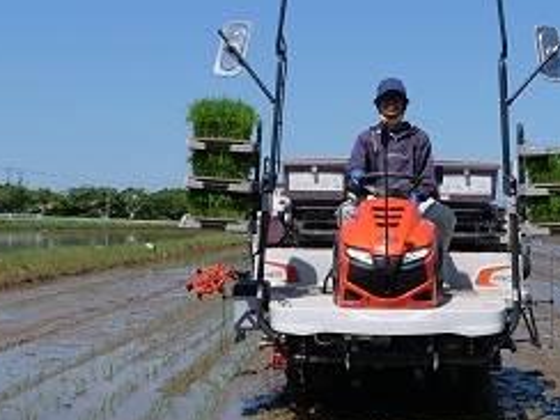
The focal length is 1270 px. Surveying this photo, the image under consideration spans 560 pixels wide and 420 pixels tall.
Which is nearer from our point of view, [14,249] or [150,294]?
[150,294]

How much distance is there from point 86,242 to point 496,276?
141ft

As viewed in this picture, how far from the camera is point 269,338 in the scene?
8738 millimetres

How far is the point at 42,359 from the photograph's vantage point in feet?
43.0

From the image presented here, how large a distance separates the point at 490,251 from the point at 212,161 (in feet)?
7.19

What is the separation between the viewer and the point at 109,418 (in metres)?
9.36

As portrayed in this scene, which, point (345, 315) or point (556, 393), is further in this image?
point (556, 393)

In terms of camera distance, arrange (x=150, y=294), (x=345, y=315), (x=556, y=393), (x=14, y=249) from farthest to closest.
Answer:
(x=14, y=249)
(x=150, y=294)
(x=556, y=393)
(x=345, y=315)

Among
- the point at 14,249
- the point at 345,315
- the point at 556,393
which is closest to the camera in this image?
the point at 345,315

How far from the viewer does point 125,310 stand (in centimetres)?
1939

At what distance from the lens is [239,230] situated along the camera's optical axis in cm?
925

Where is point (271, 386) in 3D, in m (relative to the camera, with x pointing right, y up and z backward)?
(-0.06, -1.53, -11.03)

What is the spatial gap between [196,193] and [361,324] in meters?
1.85

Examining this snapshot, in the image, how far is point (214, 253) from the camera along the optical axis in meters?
44.8

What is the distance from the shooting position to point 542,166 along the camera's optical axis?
353 inches

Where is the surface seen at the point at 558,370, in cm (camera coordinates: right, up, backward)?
(271, -156, -1216)

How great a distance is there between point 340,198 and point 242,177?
977 millimetres

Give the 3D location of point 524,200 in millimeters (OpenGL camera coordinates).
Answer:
(1712, 64, -8766)

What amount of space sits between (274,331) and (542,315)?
1051 centimetres

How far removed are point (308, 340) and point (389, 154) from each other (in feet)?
4.90

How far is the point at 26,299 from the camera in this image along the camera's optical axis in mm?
21929

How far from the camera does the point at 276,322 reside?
827 centimetres

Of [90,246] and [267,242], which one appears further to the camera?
[90,246]
